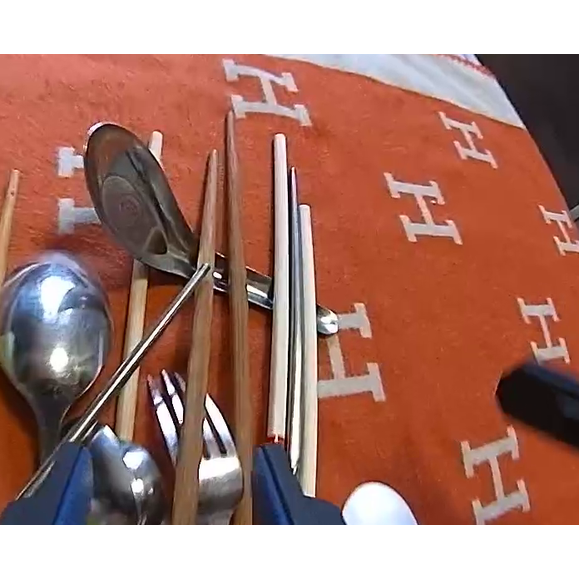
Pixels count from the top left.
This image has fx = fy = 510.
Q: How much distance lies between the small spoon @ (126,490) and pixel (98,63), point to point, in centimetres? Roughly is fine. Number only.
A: 20
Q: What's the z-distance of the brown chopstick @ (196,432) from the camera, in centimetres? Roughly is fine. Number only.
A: 15
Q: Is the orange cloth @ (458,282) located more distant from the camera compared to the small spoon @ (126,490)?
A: yes
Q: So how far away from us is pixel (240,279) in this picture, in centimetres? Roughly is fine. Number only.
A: 20
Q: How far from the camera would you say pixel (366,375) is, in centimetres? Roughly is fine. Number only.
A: 22
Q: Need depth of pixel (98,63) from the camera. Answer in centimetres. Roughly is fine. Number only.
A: 23
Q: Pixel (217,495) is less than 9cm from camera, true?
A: no
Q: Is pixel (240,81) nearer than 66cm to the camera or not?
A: yes
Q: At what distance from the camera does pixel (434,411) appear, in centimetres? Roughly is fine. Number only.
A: 23
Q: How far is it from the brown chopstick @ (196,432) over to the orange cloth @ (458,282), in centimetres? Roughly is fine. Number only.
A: 18
